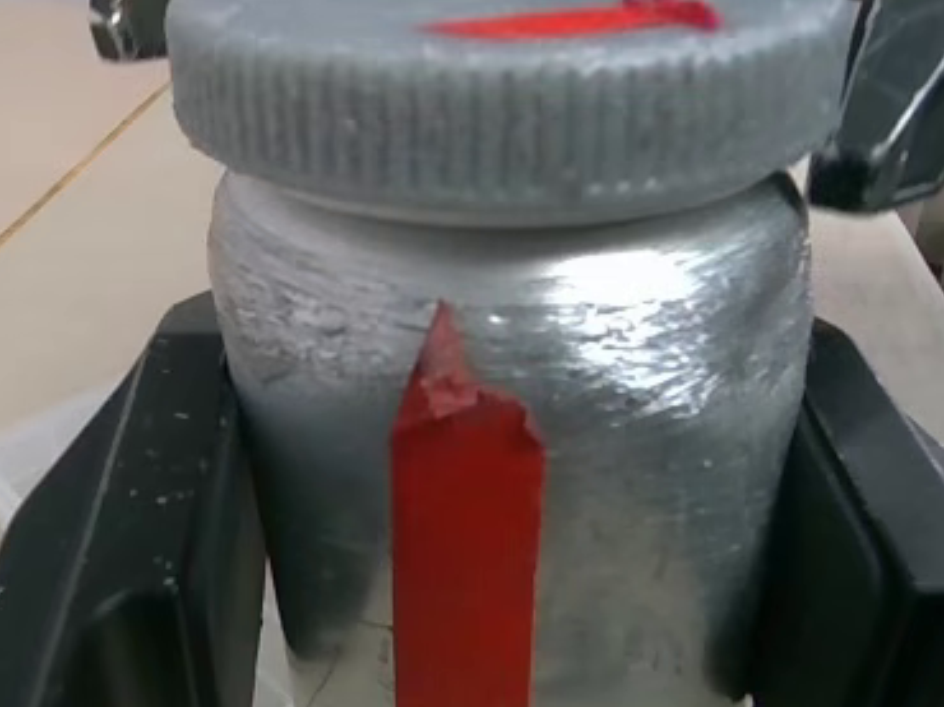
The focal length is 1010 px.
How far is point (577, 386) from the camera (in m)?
0.06
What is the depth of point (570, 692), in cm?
7.1
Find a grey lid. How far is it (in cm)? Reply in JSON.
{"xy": [317, 82], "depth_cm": 5.7}
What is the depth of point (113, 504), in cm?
6.5
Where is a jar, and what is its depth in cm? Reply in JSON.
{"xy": [488, 172], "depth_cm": 5.5}
